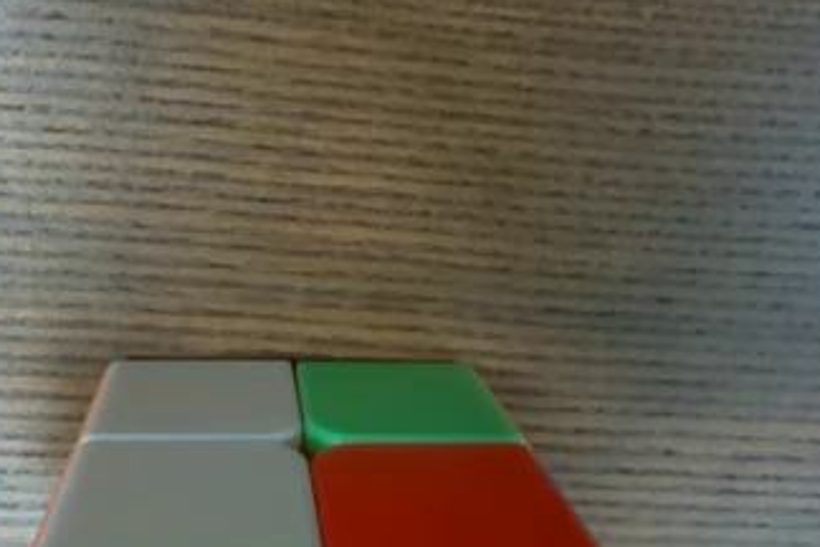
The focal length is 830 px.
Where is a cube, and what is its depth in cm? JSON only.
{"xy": [373, 401], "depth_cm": 9.8}
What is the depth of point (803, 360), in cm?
11.7
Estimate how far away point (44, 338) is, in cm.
11.0
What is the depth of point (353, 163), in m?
0.105
